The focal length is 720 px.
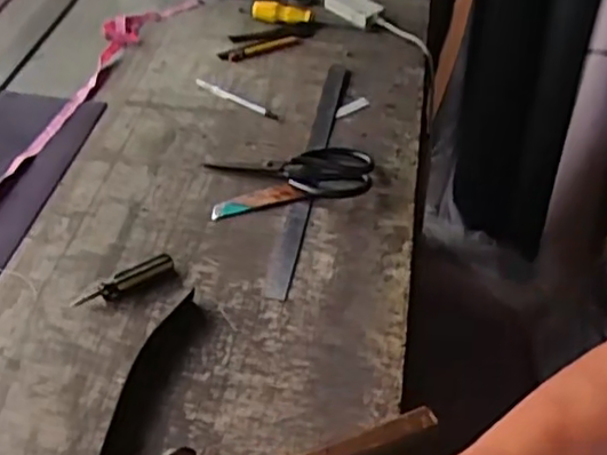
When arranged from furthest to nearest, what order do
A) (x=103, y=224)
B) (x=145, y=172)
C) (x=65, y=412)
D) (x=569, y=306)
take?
(x=569, y=306) → (x=145, y=172) → (x=103, y=224) → (x=65, y=412)

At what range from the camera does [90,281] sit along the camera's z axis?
0.79 m

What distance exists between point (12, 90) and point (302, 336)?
2.047 ft

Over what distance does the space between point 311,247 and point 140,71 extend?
479mm

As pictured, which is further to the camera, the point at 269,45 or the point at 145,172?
the point at 269,45

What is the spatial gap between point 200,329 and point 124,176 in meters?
0.29

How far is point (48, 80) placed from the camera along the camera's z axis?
1097 millimetres

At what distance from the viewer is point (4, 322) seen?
29.31 inches

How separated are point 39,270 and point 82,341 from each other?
0.391ft

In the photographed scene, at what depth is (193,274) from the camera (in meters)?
0.80

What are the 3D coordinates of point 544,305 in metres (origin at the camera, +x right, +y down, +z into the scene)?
(0.639, 0.209, 1.917)

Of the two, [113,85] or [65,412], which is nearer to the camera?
[65,412]

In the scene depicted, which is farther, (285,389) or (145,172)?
(145,172)

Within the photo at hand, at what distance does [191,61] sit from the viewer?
1.15 m

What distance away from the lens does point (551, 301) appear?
1.92 metres

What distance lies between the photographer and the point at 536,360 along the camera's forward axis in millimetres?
1899

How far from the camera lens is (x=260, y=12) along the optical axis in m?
1.24

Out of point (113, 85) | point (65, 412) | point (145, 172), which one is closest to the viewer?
point (65, 412)

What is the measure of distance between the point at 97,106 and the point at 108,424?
54.7 cm

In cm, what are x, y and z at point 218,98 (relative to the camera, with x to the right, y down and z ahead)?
(-12.6, -18.9, 107.1)

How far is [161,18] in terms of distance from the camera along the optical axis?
4.099ft

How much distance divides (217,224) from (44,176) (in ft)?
0.80

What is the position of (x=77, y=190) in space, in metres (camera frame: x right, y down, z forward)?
(-0.287, -0.047, 0.906)
